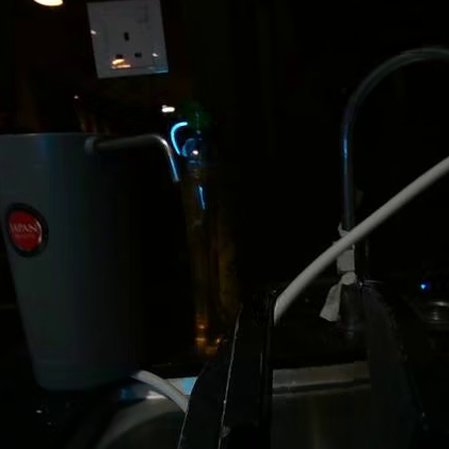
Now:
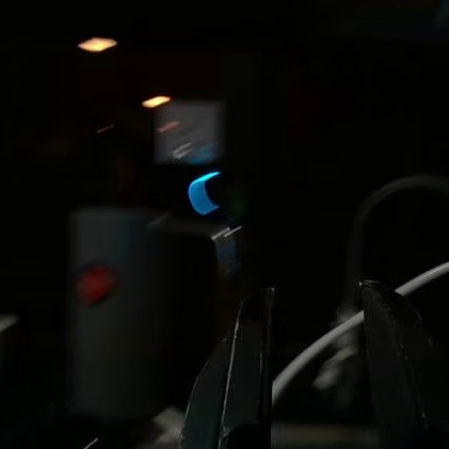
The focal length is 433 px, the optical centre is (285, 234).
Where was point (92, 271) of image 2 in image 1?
[22, 211]
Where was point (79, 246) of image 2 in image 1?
[1, 183]
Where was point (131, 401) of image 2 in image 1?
[99, 361]
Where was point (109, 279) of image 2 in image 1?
[45, 219]
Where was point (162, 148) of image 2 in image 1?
[101, 63]
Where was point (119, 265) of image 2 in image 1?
[55, 199]
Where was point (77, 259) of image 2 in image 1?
[2, 199]
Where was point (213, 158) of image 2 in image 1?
[164, 67]
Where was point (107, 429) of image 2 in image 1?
[75, 396]
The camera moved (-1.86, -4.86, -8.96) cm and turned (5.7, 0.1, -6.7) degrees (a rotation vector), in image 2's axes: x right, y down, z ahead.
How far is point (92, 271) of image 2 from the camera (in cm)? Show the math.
In image 1: (22, 211)
Lens distortion: small
With the camera's turn undone = (22, 211) rotated by (-5.7, -0.1, 6.7) degrees = (24, 224)
Disparity in x = 24 - 92 = -68 px
Pixels from centre = 24 - 285 = -261 px
Depth = (focal length * move right - pixels from centre * move ahead) / disparity = (433 * (-1.86) - (-261) * (-8.96)) / (-68) = (-805.38 - 2338.56) / (-68) = -3143.94 / (-68) = 46.2 cm
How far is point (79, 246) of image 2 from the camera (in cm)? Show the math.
In image 1: (1, 183)
Lens distortion: small
With the camera's turn undone = (1, 183) rotated by (-5.7, -0.1, 6.7) degrees = (8, 194)
Disparity in x = 8 - 79 = -71 px
Pixels from centre = 8 - 285 = -277 px
Depth = (focal length * move right - pixels from centre * move ahead) / disparity = (433 * (-1.86) - (-277) * (-8.96)) / (-71) = (-805.38 - 2481.92) / (-71) = -3287.3 / (-71) = 46.3 cm
